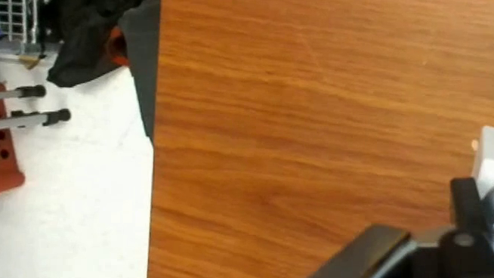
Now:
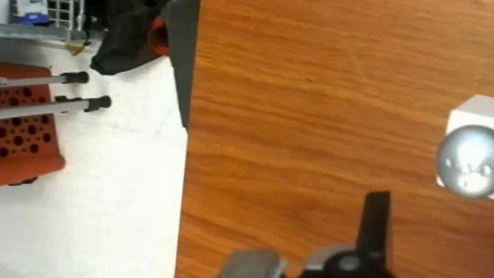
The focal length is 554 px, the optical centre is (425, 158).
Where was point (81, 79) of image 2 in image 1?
[37, 93]
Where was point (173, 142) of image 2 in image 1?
[137, 152]
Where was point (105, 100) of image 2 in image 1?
[64, 113]
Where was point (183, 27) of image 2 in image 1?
[142, 35]
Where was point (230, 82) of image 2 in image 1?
[194, 78]
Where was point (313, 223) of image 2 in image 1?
[279, 206]
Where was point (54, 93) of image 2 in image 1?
[9, 108]
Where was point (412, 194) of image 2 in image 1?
[371, 174]
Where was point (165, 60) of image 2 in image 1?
[125, 70]
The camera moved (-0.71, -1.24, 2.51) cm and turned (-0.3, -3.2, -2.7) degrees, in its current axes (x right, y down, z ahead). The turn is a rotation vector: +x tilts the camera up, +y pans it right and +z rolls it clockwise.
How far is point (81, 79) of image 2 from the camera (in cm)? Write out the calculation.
Match in image 1: (37, 93)
Lens distortion: small
Corrected for the turn = (37, 93) rotated by (0.3, 3.2, 2.7) degrees = (85, 76)
Shift in x = 85 - 81 = 4 px, too small to triangulate
Depth by eye ≈ 124.5 cm
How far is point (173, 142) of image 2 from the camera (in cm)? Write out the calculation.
Match in image 1: (137, 152)
Lens distortion: small
Corrected for the turn = (137, 152) rotated by (0.3, 3.2, 2.7) degrees = (176, 137)
Shift in y = 137 - 142 = -5 px, too small to triangulate
Depth by eye ≈ 122.8 cm
